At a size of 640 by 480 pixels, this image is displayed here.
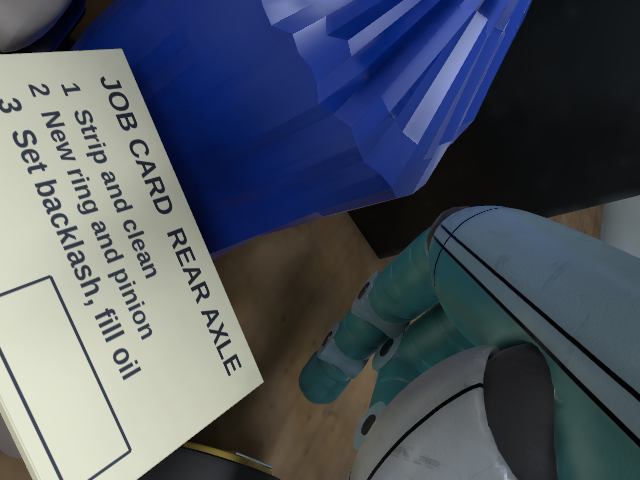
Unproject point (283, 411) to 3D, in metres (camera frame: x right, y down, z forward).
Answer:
(-0.022, 0.105, 0.320)

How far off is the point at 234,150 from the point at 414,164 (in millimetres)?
71

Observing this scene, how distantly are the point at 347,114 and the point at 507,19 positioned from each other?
69mm

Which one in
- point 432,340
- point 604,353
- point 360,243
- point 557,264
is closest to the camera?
point 604,353

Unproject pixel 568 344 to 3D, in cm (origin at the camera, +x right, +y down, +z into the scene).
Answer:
(3.7, 1.6, 7.8)

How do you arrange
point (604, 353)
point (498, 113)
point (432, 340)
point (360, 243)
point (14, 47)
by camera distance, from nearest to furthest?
point (604, 353) → point (432, 340) → point (14, 47) → point (498, 113) → point (360, 243)

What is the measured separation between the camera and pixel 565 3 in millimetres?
256

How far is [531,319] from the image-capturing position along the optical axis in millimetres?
88

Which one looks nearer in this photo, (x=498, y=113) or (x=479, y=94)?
(x=479, y=94)

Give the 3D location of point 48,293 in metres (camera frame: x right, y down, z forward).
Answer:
(-0.075, 0.015, 0.143)

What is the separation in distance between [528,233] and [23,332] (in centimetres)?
12.7

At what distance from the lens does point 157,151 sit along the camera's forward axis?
17.8cm

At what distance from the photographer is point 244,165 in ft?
0.690

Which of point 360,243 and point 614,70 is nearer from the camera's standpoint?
point 614,70

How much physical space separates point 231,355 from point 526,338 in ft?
0.384

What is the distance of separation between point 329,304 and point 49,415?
24.7cm

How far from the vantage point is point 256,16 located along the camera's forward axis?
0.165 metres

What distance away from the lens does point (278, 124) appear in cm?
18.8

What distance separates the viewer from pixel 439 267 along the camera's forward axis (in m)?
0.125

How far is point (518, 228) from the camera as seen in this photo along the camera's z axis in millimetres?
112

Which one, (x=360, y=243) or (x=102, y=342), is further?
(x=360, y=243)

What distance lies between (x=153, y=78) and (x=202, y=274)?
84 millimetres

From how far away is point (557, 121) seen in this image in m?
0.293
